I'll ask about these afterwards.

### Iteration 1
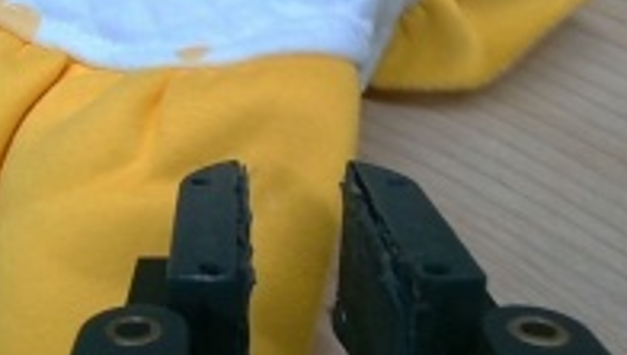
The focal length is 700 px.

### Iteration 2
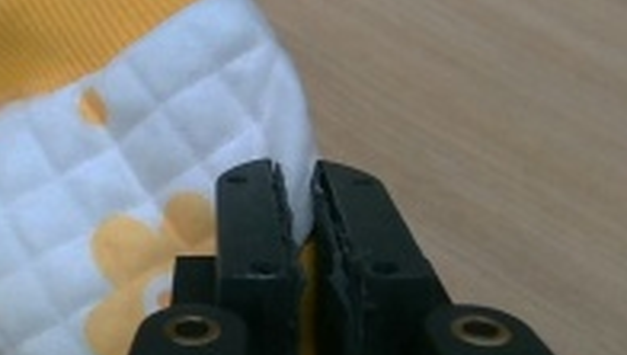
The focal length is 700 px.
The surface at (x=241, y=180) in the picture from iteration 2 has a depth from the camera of 9.4 centimetres.
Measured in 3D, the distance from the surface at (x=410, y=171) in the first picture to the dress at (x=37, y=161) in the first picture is 8.4 centimetres.
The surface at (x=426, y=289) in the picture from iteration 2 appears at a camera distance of 7.7 centimetres.
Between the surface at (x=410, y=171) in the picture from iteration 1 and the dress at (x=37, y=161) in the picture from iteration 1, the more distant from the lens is the surface at (x=410, y=171) in the picture from iteration 1.
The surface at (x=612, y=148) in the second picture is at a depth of 16.2 centimetres.
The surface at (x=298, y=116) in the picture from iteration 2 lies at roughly 10.7 centimetres from the camera.
